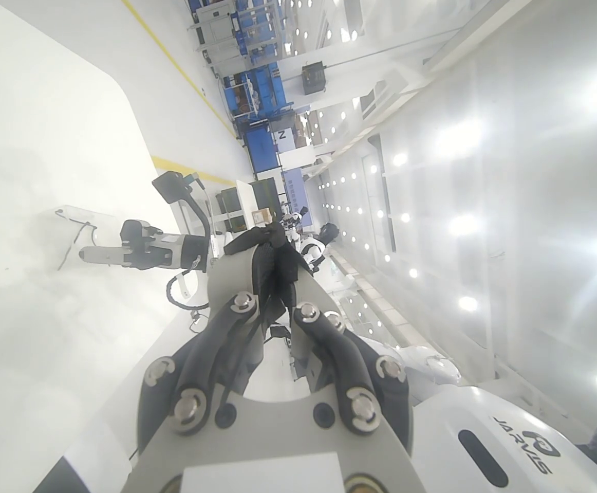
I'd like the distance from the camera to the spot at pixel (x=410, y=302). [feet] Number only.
19.8

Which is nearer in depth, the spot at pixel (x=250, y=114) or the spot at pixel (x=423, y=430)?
spot at pixel (x=423, y=430)

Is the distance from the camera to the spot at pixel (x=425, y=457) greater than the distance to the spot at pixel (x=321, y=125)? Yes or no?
No.

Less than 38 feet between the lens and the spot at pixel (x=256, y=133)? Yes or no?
Yes.

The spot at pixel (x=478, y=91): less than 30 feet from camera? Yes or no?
Yes.

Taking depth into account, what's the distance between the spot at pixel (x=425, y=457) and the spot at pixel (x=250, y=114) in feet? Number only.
20.4

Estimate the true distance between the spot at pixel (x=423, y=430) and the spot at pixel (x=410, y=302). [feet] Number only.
20.7

